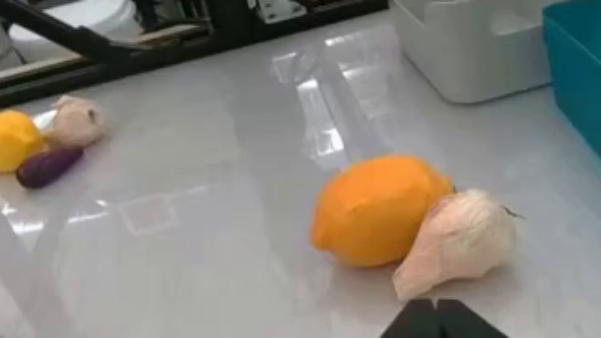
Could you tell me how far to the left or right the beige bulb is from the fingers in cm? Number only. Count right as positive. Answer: 2.1
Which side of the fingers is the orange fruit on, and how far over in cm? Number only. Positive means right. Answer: -1.2
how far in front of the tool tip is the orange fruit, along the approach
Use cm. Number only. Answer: 18.3
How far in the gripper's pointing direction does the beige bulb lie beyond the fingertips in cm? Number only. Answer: 16.2
